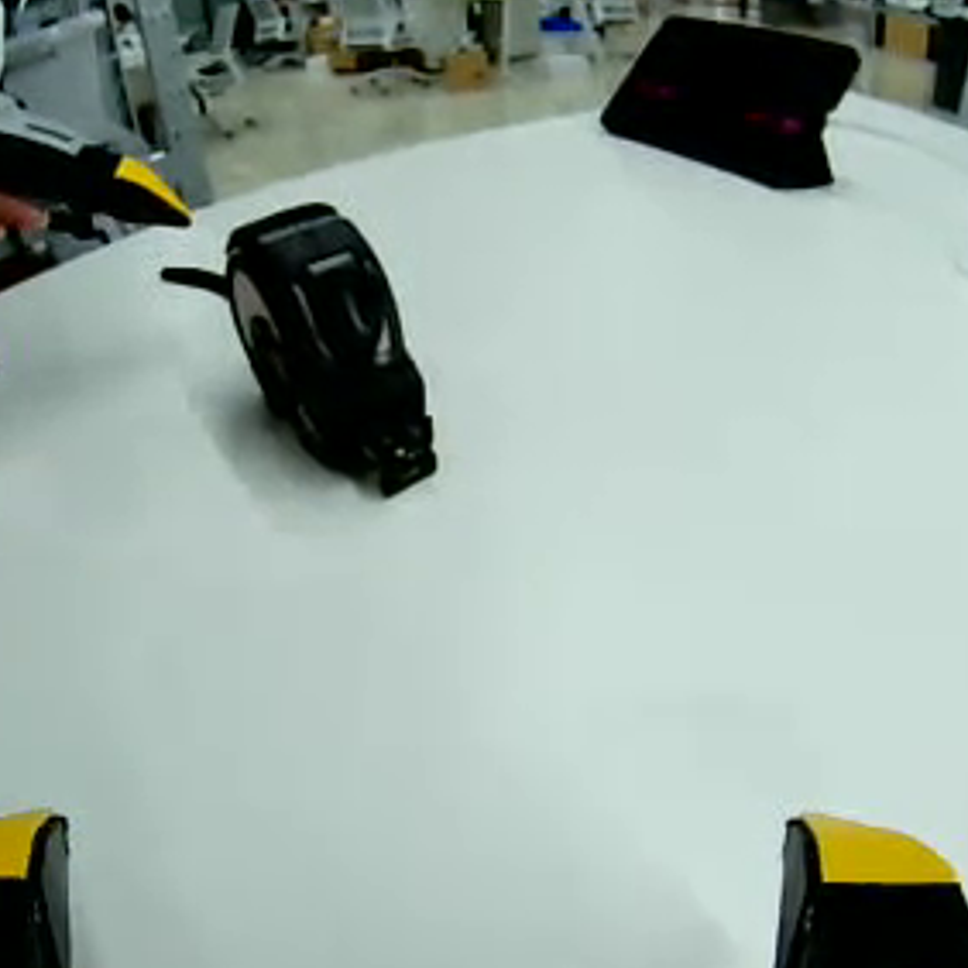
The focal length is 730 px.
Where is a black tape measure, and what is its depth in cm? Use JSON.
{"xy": [303, 286], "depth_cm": 23.3}
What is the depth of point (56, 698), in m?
0.197
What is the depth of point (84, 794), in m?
0.171
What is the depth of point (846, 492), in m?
0.235
